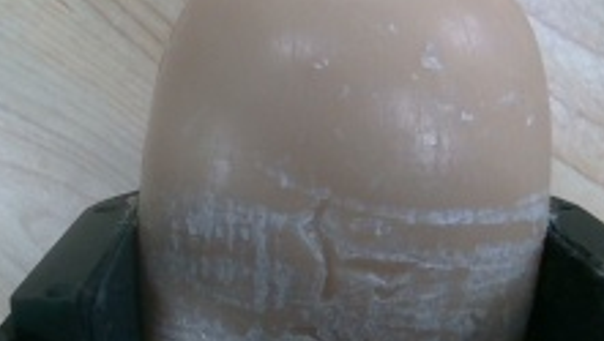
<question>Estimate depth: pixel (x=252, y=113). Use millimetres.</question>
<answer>66 mm.</answer>
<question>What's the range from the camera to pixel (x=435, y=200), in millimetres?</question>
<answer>68 mm.</answer>
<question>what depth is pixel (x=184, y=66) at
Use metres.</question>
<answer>0.071 m.</answer>
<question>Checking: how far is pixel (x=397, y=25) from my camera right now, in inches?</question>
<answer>2.6 in.</answer>
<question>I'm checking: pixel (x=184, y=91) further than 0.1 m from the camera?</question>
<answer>No.</answer>
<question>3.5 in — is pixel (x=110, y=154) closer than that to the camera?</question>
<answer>No.</answer>
